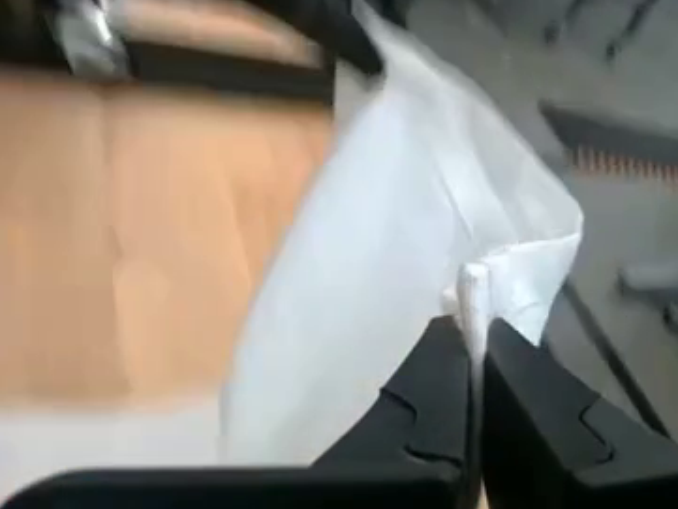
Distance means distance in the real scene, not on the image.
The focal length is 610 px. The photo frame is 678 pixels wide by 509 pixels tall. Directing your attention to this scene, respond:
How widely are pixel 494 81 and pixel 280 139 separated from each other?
252.7 cm

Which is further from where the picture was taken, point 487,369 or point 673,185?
point 673,185

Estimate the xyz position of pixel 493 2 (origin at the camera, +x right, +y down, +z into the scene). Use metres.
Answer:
(0.952, -1.557, 3.612)

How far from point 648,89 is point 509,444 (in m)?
4.049

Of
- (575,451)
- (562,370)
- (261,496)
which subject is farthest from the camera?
(562,370)

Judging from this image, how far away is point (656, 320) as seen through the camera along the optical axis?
2.003m

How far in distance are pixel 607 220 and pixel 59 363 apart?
2.330 m

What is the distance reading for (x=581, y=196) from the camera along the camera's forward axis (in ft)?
7.869

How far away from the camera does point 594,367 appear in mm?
1790

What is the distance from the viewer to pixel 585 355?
5.962 feet

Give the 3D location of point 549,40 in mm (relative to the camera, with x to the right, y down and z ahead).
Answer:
(1270, -1296, 3496)

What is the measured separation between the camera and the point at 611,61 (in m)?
3.608

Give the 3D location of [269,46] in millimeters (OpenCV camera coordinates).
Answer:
(-74, -228, 673)

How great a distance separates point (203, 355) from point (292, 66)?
366 mm

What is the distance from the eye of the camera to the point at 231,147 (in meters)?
0.563

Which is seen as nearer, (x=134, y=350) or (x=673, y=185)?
(x=134, y=350)

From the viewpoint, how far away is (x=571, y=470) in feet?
0.186

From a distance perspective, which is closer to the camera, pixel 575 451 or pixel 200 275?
pixel 575 451

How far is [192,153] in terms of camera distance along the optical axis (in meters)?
0.542

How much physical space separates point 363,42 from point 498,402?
0.177 meters

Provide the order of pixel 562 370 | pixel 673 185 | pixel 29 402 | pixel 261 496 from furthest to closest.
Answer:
pixel 673 185 > pixel 29 402 > pixel 562 370 > pixel 261 496

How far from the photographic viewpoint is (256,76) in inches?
24.55

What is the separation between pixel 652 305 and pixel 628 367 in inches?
14.70
